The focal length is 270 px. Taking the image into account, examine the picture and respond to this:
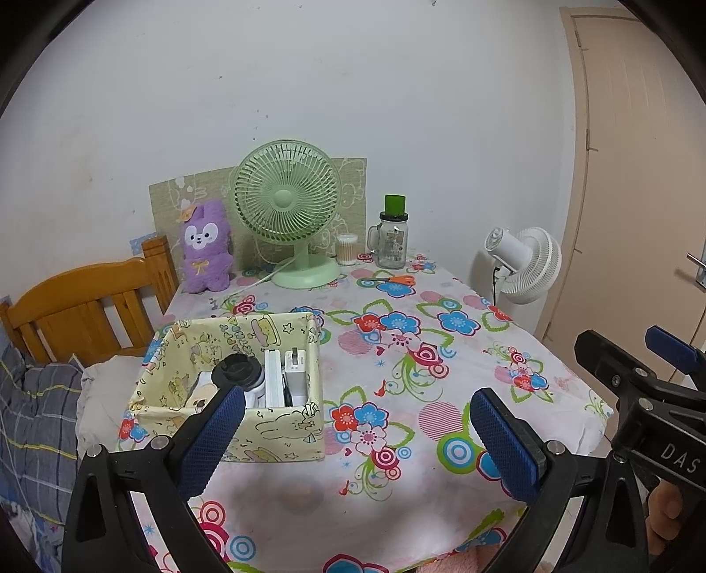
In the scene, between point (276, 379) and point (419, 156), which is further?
point (419, 156)

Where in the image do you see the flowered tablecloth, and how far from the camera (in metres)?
[397,309], 0.525 metres

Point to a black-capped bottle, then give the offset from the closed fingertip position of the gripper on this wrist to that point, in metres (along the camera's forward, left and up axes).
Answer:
(236, 375), offset (0.164, 0.141, -0.045)

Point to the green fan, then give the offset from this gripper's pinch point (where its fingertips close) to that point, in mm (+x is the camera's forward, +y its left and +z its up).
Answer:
[287, 207], offset (335, 126, 220)

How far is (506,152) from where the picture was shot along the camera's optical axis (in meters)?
0.767

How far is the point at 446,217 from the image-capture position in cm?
83.3

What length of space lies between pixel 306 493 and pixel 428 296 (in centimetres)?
45.4

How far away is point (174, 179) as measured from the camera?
0.518 meters

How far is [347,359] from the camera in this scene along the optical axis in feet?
1.310

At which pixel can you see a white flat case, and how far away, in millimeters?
(275,379), 294 millimeters

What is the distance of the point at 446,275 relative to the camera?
664mm

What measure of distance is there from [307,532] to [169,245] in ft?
2.363

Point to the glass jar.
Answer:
[393,240]

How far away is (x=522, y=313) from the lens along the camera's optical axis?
1220 millimetres

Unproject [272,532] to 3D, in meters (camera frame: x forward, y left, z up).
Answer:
(0.181, 0.078, -0.211)

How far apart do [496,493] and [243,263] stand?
2.429 ft

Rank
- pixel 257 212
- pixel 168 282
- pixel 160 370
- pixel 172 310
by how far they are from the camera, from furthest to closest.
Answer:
pixel 168 282 > pixel 172 310 > pixel 257 212 > pixel 160 370

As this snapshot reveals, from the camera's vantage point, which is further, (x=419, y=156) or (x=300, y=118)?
(x=419, y=156)

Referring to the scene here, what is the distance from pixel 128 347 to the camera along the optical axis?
25.67 inches

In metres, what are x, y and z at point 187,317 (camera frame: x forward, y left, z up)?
(0.494, 0.354, -0.020)

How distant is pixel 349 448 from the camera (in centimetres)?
27.1

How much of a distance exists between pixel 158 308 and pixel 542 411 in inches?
36.44

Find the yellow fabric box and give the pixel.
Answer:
[247,423]
